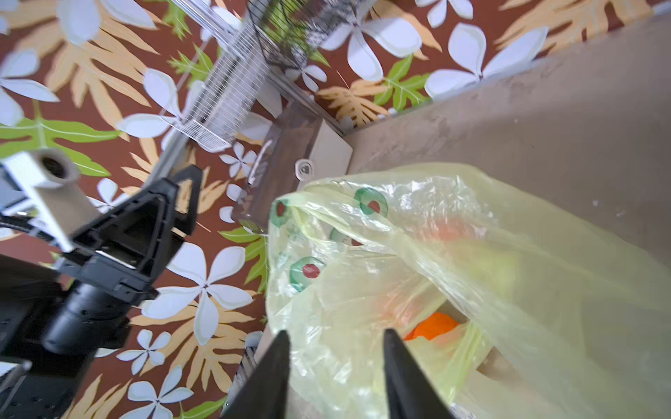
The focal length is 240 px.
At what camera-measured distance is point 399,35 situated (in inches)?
18.58

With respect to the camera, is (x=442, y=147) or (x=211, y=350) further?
(x=211, y=350)

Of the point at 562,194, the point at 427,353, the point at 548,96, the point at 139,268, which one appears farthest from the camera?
the point at 548,96

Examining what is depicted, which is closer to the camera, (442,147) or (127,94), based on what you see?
(442,147)

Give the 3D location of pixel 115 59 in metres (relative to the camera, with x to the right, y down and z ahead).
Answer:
(-0.491, -0.313, 0.527)

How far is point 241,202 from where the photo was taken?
0.599m

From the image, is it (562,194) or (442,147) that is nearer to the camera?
(562,194)

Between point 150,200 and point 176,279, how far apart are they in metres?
0.515

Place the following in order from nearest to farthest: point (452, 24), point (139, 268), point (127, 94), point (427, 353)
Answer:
point (139, 268) < point (427, 353) < point (452, 24) < point (127, 94)

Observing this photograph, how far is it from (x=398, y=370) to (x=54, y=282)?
1.068ft

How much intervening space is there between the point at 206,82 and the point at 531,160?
0.704 m

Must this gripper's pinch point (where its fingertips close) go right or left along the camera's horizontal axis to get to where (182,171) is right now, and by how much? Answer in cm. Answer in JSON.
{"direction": "left", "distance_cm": 16.6}

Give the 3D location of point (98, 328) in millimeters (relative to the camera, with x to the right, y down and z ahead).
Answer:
(-231, 109, 229)

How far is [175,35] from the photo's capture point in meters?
0.588

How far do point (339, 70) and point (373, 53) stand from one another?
114mm

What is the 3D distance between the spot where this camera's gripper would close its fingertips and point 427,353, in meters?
0.194

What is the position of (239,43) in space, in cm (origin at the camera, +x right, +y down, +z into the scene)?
(-24.7, -40.0, 61.1)

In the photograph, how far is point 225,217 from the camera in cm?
67.7

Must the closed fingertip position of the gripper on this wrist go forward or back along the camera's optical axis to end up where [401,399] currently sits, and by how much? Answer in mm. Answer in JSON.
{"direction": "back", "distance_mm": 26}

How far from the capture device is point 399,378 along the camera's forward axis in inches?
2.86

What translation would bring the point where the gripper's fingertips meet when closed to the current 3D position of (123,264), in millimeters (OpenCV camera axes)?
(-173, -8, 97)

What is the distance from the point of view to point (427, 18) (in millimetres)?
425

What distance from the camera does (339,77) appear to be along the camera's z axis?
0.644 metres

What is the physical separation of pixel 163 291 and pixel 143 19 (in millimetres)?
614

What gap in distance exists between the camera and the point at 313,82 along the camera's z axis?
27.78 inches

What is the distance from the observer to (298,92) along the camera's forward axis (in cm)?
75.4

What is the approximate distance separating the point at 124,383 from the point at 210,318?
0.208m
